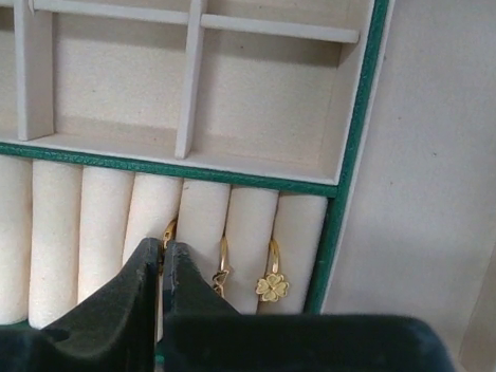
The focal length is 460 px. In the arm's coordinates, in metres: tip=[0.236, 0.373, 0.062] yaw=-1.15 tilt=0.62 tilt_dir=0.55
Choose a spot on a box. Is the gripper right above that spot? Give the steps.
Box: at (466, 93)
Spot straight below the gripper: (171, 238)
Offset right in the picture ≈ 0.093 m
Offset up in the picture ≈ 0.051 m
Picture right, in the arm's axes = (cos(yaw), sin(yaw)) = (cos(-1.15), sin(-1.15)) = (0.408, -0.913)
Picture up, in the arm's axes = (-sin(yaw), cos(yaw)) = (0.913, 0.408)
Move = offset right × picture right + offset up × picture up = 0.093 × (0.408, -0.913) + 0.051 × (0.913, 0.408) = (0.085, -0.064) m
New position = tip + move = (0.236, 0.373) + (0.085, -0.064) = (0.321, 0.309) m
Distance to move = √(0.085² + (-0.064)²) = 0.106 m
Lined up (within 0.02 m)? 0.106 ≥ 0.02, so no
